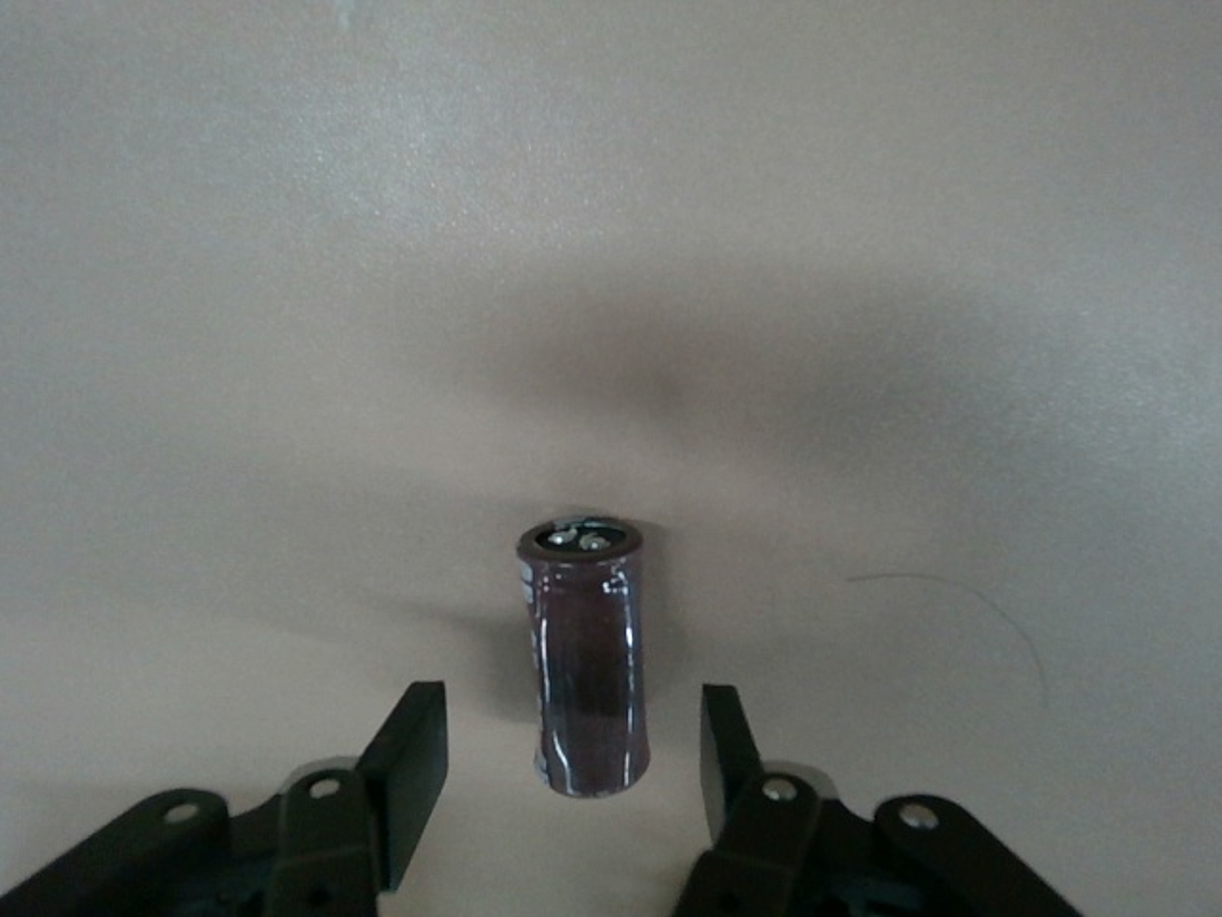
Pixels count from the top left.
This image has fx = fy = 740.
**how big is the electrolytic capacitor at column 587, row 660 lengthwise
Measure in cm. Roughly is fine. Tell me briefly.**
At full length, the electrolytic capacitor at column 587, row 660 measures close to 7 cm.

